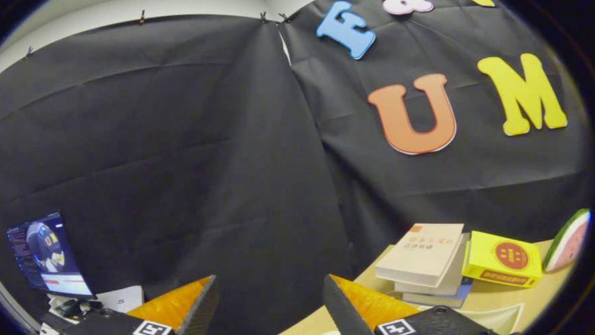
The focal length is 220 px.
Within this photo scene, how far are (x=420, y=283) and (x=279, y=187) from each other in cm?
63.0

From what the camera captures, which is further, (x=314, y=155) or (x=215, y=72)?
(x=314, y=155)

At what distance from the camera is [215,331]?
22.68 inches

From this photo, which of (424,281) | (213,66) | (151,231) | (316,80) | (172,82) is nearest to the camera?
(424,281)

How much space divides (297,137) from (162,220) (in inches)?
25.39

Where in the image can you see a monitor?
[47,254]

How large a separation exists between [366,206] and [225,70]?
90.5cm

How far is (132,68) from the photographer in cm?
56.1

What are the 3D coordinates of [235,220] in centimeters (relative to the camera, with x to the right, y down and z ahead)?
(-21.9, 21.8, 72.9)

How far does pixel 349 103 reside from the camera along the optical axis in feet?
2.911

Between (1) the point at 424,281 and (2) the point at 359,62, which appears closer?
(1) the point at 424,281

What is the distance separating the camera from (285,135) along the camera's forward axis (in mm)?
881

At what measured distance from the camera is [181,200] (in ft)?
2.131

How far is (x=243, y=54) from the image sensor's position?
2.753 feet

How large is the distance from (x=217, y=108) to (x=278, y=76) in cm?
35.8

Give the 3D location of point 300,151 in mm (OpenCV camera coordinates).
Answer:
(15, -79, 905)

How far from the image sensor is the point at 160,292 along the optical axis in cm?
53.4

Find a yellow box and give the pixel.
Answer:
(502, 261)

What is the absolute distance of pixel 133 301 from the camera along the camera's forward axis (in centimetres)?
42.5

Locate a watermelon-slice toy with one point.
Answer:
[568, 240]
